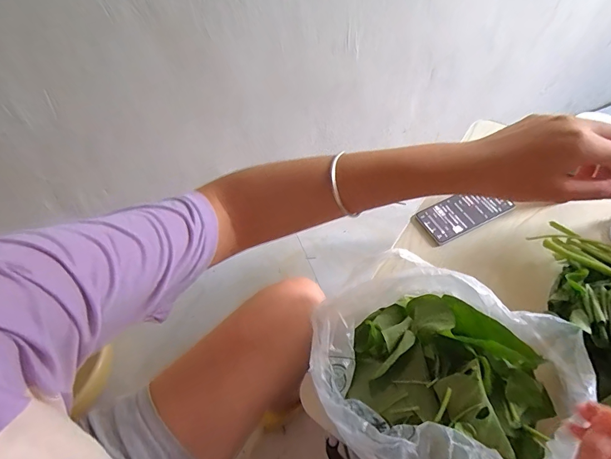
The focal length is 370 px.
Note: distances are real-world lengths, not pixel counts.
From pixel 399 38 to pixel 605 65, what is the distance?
85.2 centimetres

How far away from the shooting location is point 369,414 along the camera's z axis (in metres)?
0.39

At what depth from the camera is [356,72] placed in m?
0.98

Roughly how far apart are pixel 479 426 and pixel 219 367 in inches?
12.65

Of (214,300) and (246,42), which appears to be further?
(214,300)

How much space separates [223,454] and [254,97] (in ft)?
2.68

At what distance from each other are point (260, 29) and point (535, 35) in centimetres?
78.6

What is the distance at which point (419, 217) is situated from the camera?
2.086 feet

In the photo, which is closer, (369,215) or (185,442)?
(185,442)

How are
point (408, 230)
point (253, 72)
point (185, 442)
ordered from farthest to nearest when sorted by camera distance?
point (253, 72) > point (408, 230) > point (185, 442)

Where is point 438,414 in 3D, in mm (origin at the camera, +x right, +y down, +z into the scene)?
(139, 193, 383)

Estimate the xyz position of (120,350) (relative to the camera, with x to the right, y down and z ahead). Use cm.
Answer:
(-47.4, 30.8, 93.5)

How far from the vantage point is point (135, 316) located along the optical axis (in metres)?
0.31

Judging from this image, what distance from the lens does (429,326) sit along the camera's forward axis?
0.42 meters

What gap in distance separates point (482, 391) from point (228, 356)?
31.4 centimetres

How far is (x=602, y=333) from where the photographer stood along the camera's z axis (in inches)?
16.07

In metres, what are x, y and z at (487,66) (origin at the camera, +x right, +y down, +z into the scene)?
(0.520, -0.465, 1.042)

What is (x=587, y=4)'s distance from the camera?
3.330ft

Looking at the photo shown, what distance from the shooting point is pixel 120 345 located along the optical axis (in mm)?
937

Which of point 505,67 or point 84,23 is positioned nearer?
point 84,23

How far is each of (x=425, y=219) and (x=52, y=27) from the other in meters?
0.75

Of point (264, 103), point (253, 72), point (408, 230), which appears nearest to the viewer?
point (408, 230)

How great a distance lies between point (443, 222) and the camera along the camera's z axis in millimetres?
625
